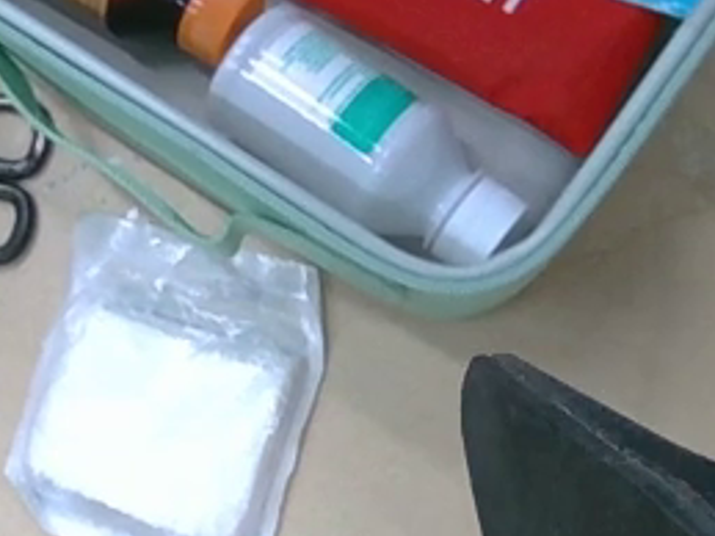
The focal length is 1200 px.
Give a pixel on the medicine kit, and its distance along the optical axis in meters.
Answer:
(374, 277), 0.345 meters

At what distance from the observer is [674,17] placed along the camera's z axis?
1.267 feet

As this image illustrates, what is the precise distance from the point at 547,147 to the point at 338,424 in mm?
111

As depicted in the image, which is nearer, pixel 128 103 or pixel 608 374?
pixel 128 103

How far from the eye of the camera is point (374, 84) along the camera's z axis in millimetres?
367

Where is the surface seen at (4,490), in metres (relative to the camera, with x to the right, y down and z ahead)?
(-0.123, 0.078, 0.406)

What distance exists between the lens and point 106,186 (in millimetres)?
419

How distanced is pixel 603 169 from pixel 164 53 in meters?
0.159

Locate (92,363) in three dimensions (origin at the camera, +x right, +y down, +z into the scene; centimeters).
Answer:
(-8.9, 3.2, 39.5)

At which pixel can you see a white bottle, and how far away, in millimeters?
[357,125], 361 millimeters

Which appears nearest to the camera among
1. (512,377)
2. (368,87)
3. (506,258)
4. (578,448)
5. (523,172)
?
(578,448)

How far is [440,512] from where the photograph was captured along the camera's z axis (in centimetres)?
39.6

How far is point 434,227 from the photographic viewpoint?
1.196ft

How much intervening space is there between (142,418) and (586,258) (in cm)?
15.3

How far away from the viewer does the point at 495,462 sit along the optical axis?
0.144 metres

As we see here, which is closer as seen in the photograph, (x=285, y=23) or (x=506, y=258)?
(x=506, y=258)

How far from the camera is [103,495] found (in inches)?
15.30

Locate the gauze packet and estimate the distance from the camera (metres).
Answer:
[175, 415], 0.391 metres

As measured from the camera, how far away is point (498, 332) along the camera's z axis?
0.403 meters

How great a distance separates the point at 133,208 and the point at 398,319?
0.325 ft
